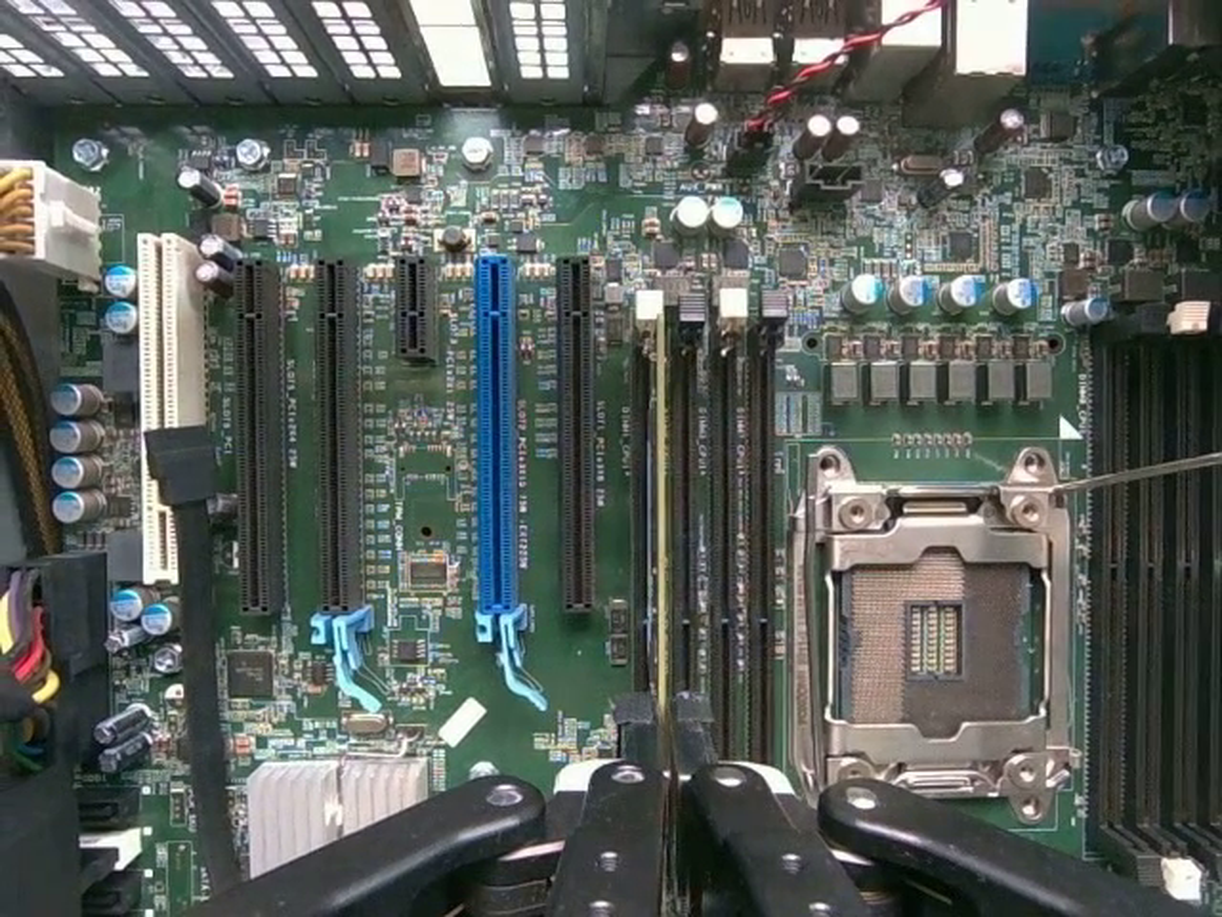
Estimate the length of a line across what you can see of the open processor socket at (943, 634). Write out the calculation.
Real size ≈ 7.5 cm
Opposite edges: (794, 637), (1069, 632)
Size in the image = sqrt((1069 - 794)^2 + (637 - 632)^2) = 275 px
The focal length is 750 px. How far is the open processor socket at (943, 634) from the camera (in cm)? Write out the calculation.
Distance = focal length * real size / size in the image = 750 * 7.5 / 275 = 20.5 cm
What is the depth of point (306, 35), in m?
0.165
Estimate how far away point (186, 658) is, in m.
0.187
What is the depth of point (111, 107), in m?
0.193
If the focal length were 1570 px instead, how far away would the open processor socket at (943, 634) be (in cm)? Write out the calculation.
Distance = focal length * real size / size in the image = 1570 * 7.5 / 275 = 42.8 cm
